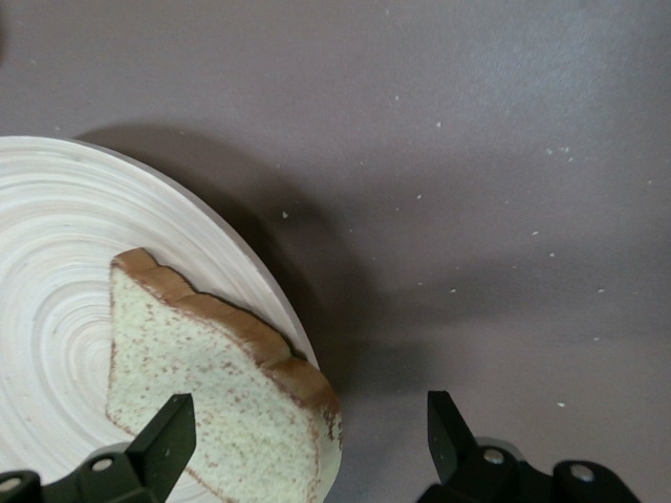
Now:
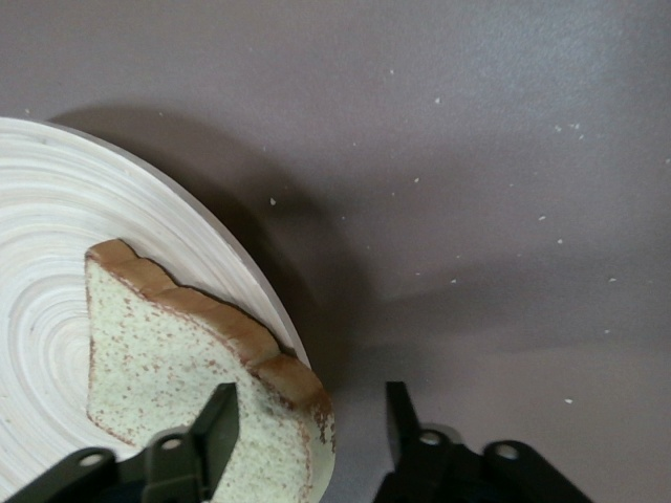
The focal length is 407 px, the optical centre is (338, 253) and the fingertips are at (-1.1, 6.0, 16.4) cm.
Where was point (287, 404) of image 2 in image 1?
[298, 402]
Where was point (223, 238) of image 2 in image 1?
[240, 248]
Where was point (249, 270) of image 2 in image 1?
[263, 279]
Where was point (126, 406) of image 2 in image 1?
[144, 405]
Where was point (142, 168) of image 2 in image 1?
[168, 184]
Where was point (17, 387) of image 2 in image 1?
[38, 387]
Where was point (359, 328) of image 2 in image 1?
[365, 331]
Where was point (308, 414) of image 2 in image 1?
[318, 412]
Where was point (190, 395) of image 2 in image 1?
[206, 395]
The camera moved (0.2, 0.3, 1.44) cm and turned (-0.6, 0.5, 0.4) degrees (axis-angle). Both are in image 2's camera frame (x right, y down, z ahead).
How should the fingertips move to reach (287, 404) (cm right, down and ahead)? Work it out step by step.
In image 1: (298, 402)
Lens distortion: small, but there's too little parallax to triangulate reliably
Estimated depth ≈ 15.9 cm
Right of the camera = (x − centre x) × depth / focal length = (287 − 338) × 15.9 / 407 = -2.0 cm
Down from the camera = (y − centre y) × depth / focal length = (404 − 253) × 15.9 / 407 = 5.9 cm
Offset = (right, down, depth) − fingertips = (-2.0, 5.9, 15.9) − (-1.1, 6.0, 16.4) = (-0.9, -0.1, -0.5) cm
Is that point where the fingertips would close? yes
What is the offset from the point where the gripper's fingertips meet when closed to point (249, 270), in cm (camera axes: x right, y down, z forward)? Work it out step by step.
In image 1: (263, 279)
Lens distortion: small
With the camera's turn undone = (263, 279) rotated by (0.6, -0.5, -0.4) degrees = (260, 275)
Parallax in x = 260 − 249 = 11 px
Pixels from centre = 260 − 338 = -78 px
Depth = (focal length × move right − pixels from centre × move ahead) / parallax = (407 × 0.2 − (-78) × 1.44) / 11 = (81.4 − (-112.32)) / 11 = 193.72 / 11 = 17.6 cm
Right of the camera = (x − centre x) × depth / focal length = (249 − 338) × 17.6 / 407 = -3.8 cm
Down from the camera = (y − centre y) × depth / focal length = (270 − 253) × 17.6 / 407 = 0.7 cm
Offset = (right, down, depth) − fingertips = (-3.8, 0.7, 17.6) − (-1.1, 6.0, 16.4) = (-2.7, -5.3, 1.2) cm
Is that point where the fingertips would close? no
